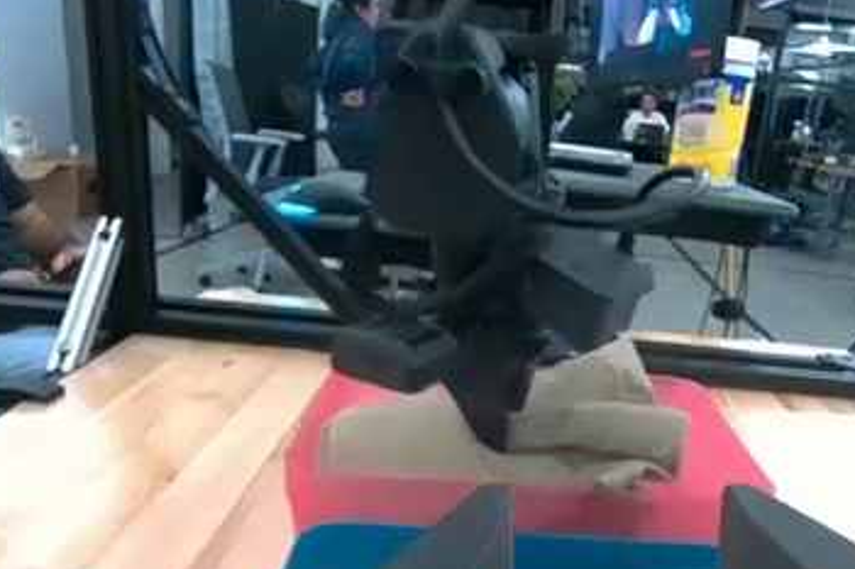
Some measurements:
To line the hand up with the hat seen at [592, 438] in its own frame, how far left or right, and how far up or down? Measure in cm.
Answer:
1.2 centimetres to the right / 12.2 centimetres down
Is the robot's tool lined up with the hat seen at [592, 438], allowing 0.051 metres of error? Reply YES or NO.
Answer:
NO
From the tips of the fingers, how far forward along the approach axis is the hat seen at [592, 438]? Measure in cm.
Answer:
Approx. 29.2 centimetres
